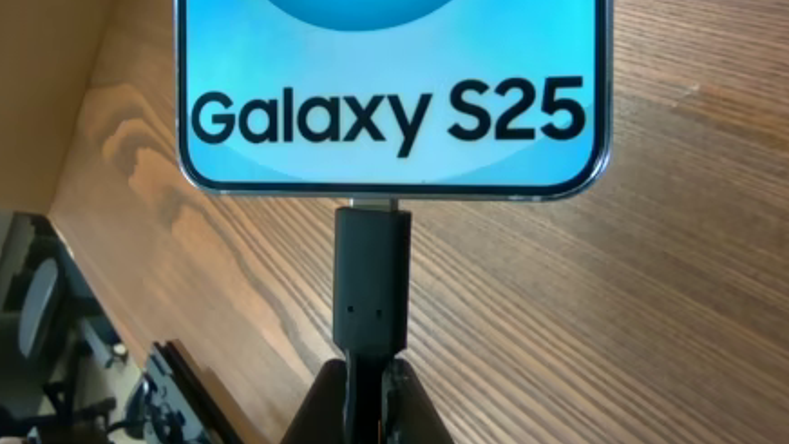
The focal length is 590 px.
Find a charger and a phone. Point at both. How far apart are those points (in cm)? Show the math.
Charger: at (370, 274), depth ~ 9.2 cm
Phone: at (393, 28), depth ~ 8.9 cm
Difference across the image ~ 3.8 cm
Depth difference = 9.2 - 8.9 = 0.3 cm
Distance = sqrt(difference across the image**2 + depth difference**2) = sqrt(3.8**2 + 0.3**2) = 3.8 cm
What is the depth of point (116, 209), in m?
0.685
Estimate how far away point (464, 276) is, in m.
0.351
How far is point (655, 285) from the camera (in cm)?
27.9
